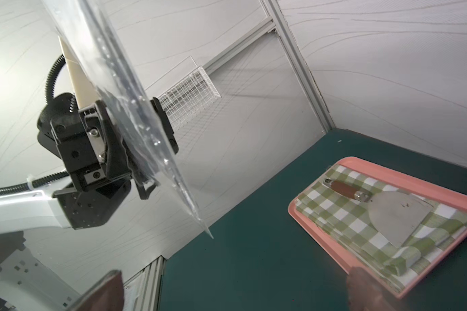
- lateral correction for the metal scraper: Right.
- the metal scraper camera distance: 40.1cm.
